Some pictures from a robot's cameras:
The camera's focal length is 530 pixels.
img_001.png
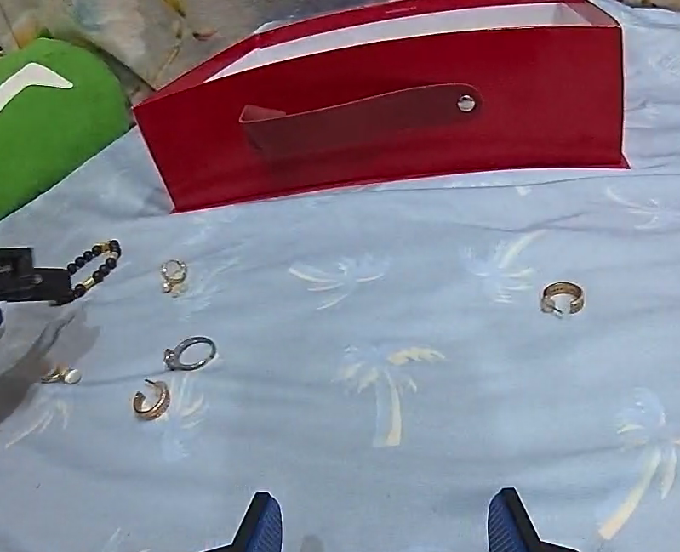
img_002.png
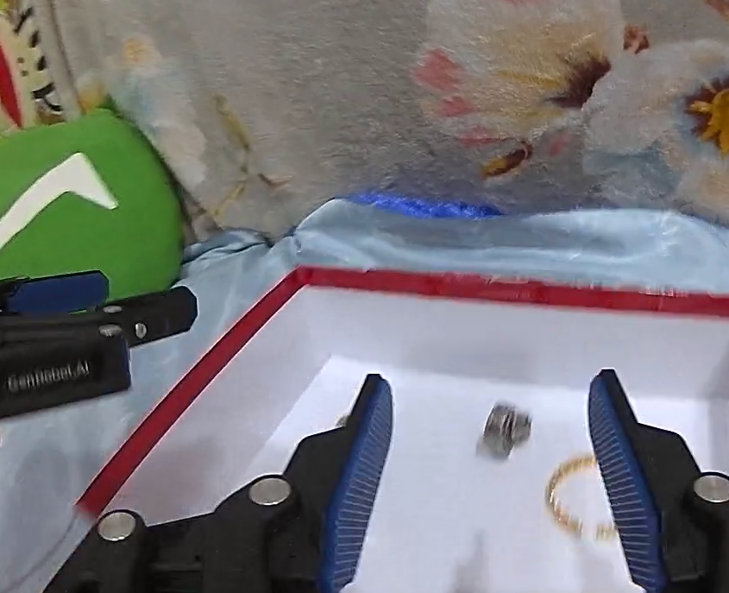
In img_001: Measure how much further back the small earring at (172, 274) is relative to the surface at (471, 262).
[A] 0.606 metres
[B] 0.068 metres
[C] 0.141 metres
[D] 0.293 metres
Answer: [B] 0.068 metres
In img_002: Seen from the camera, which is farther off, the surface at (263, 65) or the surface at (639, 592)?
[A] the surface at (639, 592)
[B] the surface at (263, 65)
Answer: [B] the surface at (263, 65)
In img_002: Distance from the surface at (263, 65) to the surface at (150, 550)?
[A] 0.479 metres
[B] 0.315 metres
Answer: [A] 0.479 metres
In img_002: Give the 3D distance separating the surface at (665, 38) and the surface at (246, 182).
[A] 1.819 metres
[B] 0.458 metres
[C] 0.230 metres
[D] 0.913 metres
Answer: [B] 0.458 metres
